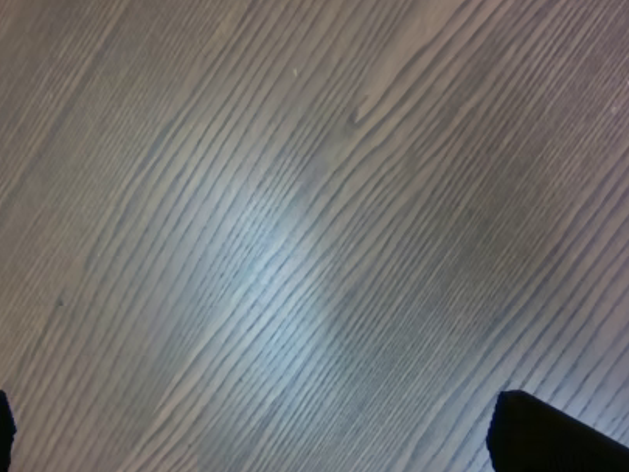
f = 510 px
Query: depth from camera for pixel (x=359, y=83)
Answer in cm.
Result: About 37.9 centimeters from the camera.
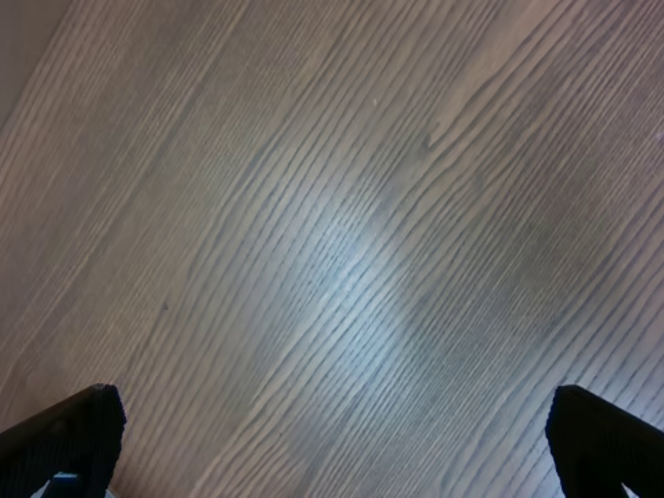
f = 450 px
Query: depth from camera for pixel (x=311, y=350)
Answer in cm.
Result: About 38.8 centimeters from the camera.
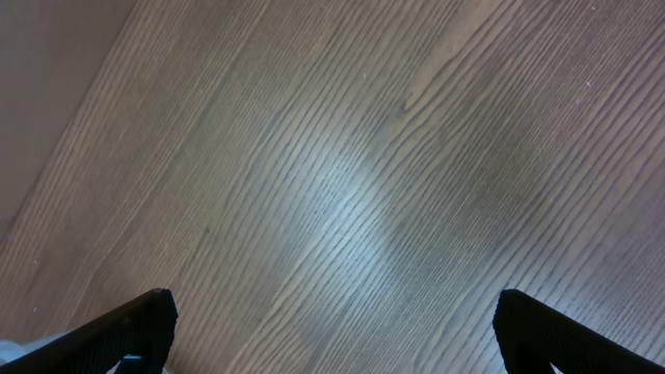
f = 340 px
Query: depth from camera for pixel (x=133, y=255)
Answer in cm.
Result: About 43.9 centimeters from the camera.
